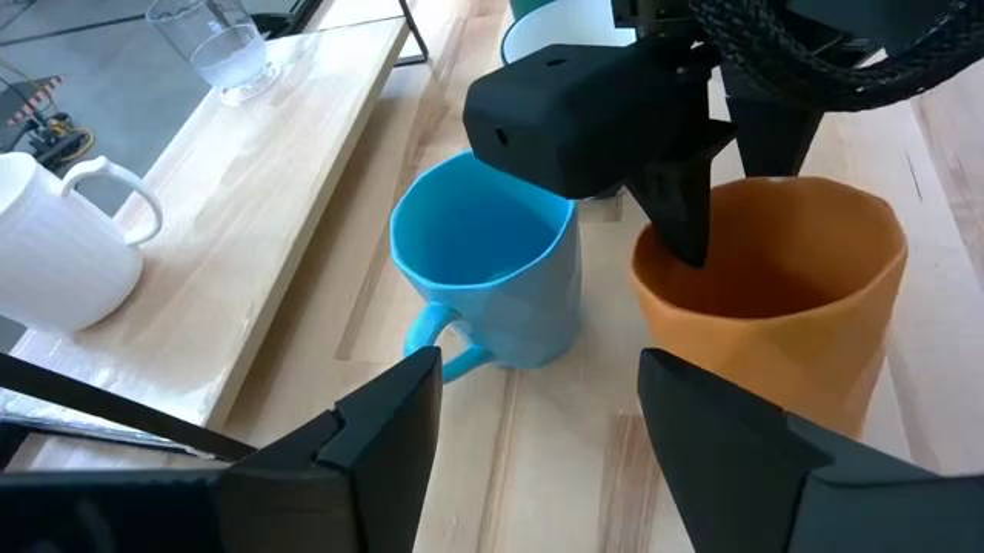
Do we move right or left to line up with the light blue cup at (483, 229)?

Left.

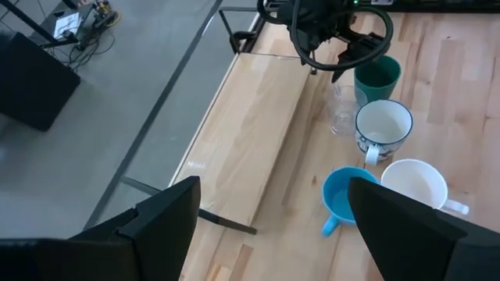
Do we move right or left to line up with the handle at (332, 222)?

Right.

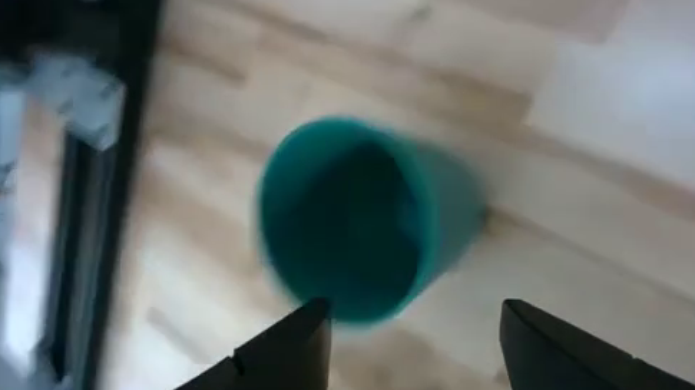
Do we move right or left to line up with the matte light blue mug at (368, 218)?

Left.

